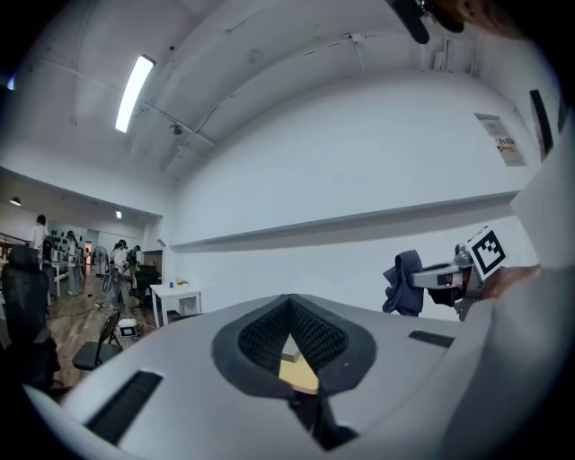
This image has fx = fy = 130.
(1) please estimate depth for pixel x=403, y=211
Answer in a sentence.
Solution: From where the picture was taken, pixel x=403, y=211 is about 70.8 cm away.
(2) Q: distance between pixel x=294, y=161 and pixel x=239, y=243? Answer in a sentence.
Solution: Measured in 3D, the distance from pixel x=294, y=161 to pixel x=239, y=243 is 95.8 cm.
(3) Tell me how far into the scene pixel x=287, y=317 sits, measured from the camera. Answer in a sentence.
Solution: The camera sees pixel x=287, y=317 at a depth of 9.8 cm.
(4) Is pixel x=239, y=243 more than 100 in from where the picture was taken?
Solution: No
